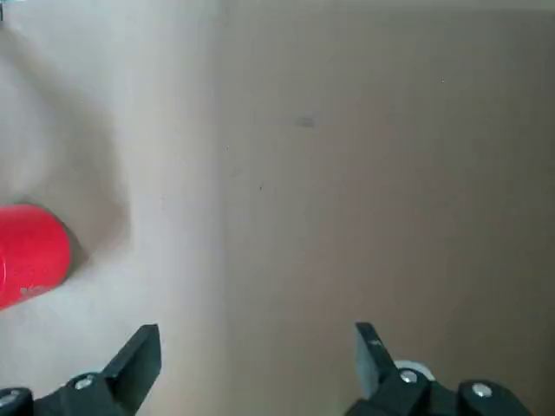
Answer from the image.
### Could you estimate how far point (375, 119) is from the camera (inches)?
25.6 in

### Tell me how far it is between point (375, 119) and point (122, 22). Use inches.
20.6 in

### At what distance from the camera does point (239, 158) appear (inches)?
25.9 in

